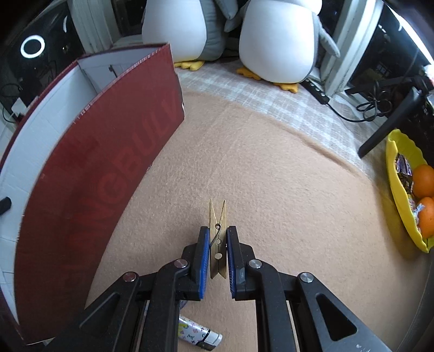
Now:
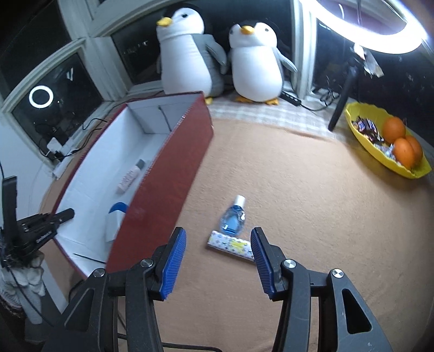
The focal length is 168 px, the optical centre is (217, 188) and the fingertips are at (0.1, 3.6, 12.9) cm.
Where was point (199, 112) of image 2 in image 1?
[160, 73]
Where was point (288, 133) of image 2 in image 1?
[303, 144]
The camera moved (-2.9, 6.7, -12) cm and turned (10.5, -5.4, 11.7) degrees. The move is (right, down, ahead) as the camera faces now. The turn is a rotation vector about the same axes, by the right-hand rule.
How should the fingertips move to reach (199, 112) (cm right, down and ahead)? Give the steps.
In image 1: (160, 73)
Lens distortion: too large to triangulate
Depth by eye ~ 24.5 cm
Right of the camera ~ -2.9 cm
Down from the camera ~ -12.0 cm
From the fingertips = (right, down, depth) - fingertips = (-2.9, -12.0, 24.5) - (0.1, 3.6, 12.9) = (-3.0, -15.6, 11.6) cm
Between the fingers? no
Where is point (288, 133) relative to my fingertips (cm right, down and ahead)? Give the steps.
In image 1: (303, 144)
Lens distortion: too large to triangulate
Depth by eye ~ 30.1 cm
Right of the camera ~ 14.2 cm
Down from the camera ~ -11.0 cm
From the fingertips = (right, down, depth) - fingertips = (14.2, -11.0, 30.1) - (0.1, 3.6, 12.9) = (14.1, -14.6, 17.2) cm
Between the fingers? no
